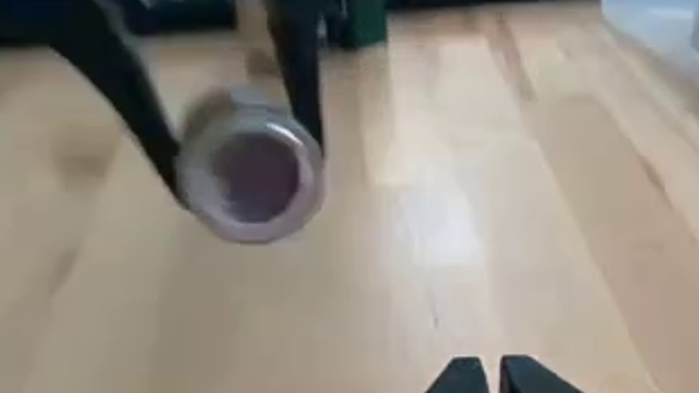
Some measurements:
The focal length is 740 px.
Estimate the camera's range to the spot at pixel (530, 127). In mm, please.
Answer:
413
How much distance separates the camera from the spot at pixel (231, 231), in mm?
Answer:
225
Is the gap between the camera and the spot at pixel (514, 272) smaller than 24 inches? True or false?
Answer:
True
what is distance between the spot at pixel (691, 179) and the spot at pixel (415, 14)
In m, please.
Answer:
0.287
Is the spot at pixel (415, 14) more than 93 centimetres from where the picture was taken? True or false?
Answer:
False
